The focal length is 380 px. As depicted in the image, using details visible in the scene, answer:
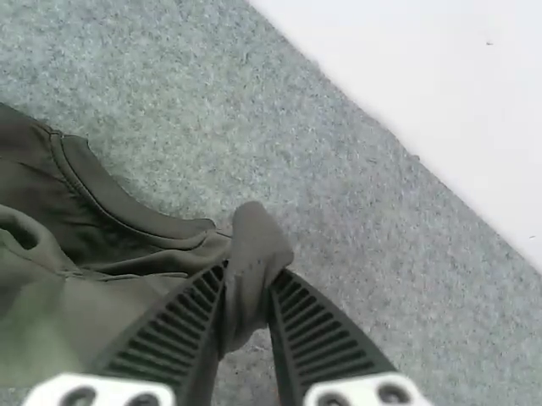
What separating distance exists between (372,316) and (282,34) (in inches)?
10.79

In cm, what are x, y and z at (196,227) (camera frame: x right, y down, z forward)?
(-6.1, 1.8, 27.8)

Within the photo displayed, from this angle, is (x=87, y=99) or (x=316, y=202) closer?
(x=87, y=99)

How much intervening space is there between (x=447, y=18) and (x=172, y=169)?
23.4 centimetres

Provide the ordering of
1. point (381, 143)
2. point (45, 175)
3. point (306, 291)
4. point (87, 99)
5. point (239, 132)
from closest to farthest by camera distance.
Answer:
point (306, 291), point (45, 175), point (87, 99), point (239, 132), point (381, 143)

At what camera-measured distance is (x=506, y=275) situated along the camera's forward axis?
1.416 ft

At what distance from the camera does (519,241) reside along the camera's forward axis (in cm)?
43.0

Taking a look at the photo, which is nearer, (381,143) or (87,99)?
(87,99)

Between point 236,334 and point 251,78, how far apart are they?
0.26 m

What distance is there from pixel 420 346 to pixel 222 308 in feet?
1.04

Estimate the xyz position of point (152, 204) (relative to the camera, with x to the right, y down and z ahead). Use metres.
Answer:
(-0.096, 0.001, 0.287)

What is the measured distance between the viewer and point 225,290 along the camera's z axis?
11.4 cm

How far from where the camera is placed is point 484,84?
30.7 centimetres

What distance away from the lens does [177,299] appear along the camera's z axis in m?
0.10

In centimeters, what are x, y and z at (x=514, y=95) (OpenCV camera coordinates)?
(18.6, -8.6, 30.2)

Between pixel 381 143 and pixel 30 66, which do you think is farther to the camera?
pixel 381 143

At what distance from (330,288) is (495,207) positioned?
0.21 m

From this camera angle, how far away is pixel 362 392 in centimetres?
7.3

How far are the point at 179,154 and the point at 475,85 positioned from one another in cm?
24.5

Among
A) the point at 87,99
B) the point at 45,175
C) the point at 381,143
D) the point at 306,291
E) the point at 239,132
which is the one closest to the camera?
the point at 306,291

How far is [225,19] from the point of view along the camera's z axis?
33.4 centimetres

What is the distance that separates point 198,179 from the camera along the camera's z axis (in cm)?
30.4

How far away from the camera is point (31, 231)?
23.0 cm
